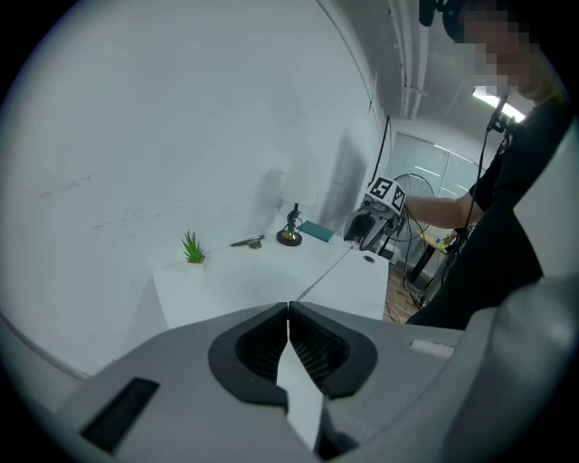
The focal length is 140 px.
closest between point (248,285) and point (280,275)	point (248,285)
more distant: point (268,128) or point (213,145)	point (268,128)
depth reading for point (167,209) (centimetres)	32
d(point (280,275), point (248,285)) (centimetres)	12
more distant of point (400,276) / point (339,218)	point (400,276)
